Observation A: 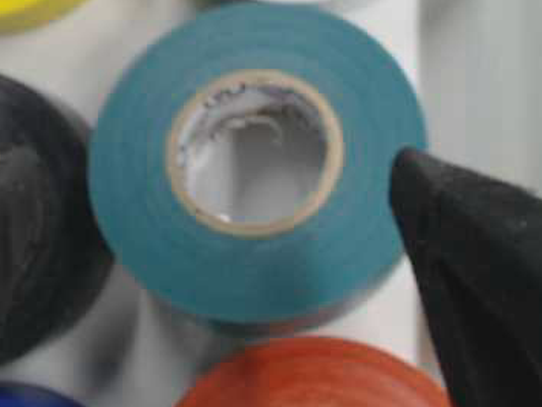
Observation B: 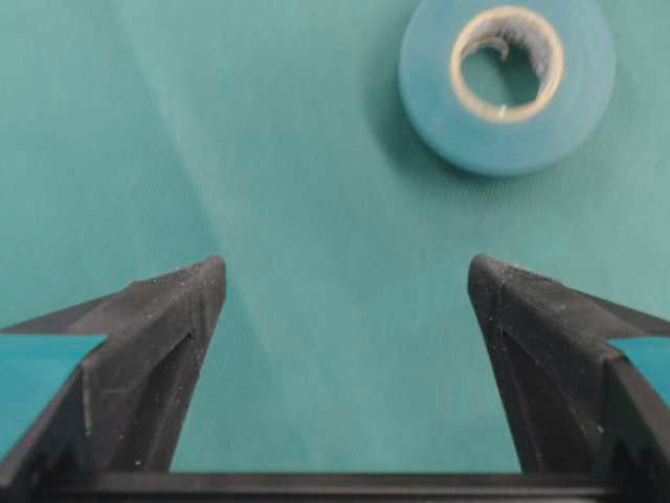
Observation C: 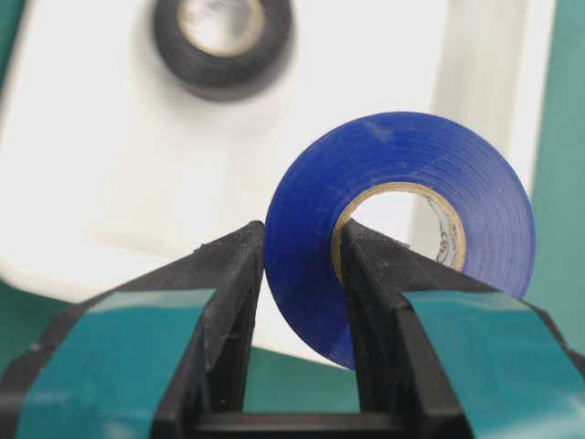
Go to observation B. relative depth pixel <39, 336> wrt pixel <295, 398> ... -5.2 inches.
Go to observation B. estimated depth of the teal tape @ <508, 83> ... 9.4 inches.
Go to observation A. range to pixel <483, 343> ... 5.4 inches.
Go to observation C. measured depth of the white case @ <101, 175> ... 11.2 inches.
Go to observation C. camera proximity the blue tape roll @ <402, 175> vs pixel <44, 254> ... The blue tape roll @ <402, 175>.
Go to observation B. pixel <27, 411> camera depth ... 3.6 inches.
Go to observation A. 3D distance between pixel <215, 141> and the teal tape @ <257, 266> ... 1.4 inches.
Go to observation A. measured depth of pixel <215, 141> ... 9.0 inches.
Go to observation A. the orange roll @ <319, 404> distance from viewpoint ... 8.2 inches.
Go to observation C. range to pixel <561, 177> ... 10.7 inches.
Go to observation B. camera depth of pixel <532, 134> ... 8.7 inches.
